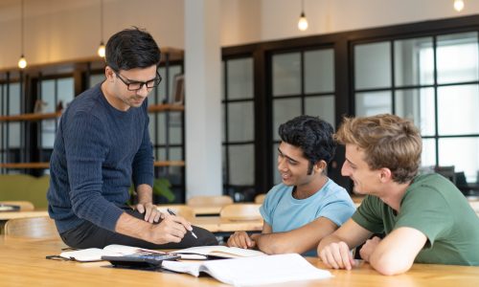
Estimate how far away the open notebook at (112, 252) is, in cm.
248.6
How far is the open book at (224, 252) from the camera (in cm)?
241.4
